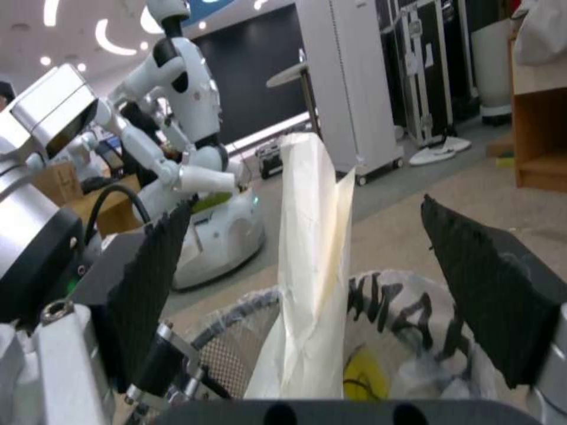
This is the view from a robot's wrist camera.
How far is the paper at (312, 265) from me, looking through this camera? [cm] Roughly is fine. 17cm.
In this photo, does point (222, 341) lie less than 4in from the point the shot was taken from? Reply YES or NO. NO.
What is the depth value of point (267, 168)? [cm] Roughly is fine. 337cm.
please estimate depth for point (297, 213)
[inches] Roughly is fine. 7in.
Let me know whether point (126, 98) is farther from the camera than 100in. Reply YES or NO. NO.
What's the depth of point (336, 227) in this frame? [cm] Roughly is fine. 19cm.
